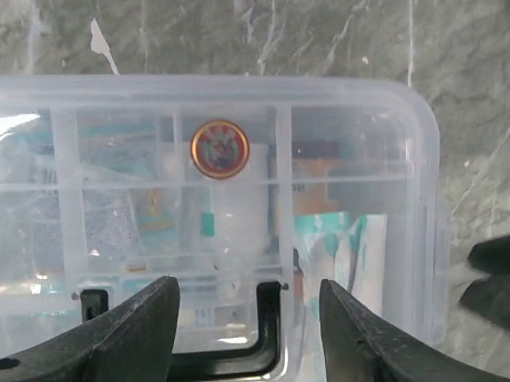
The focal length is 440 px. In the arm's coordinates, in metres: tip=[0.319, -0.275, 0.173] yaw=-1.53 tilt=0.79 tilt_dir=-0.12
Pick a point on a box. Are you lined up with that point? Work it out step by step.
Box: at (63, 189)
Where the gripper would land if it went straight down: (258, 274)
Gap right in the image: about -0.075 m
Gap up in the image: about 0.035 m
Image right, in the arm's axes = (cos(yaw), sin(yaw)) = (cos(-1.53), sin(-1.53)) = (0.041, -0.999)
Image up, in the arm's axes = (-sin(yaw), cos(yaw)) = (0.999, 0.041)
Move = gap right * image right + gap up * image up = -0.075 * (0.041, -0.999) + 0.035 * (0.999, 0.041) = (0.032, 0.076) m
New position = tip + move = (0.319, -0.275) + (0.032, 0.076) = (0.351, -0.199) m
Distance to move = sqrt(0.032^2 + 0.076^2) = 0.082 m
Lined up (within 0.02 m)? 0.082 >= 0.02, so no
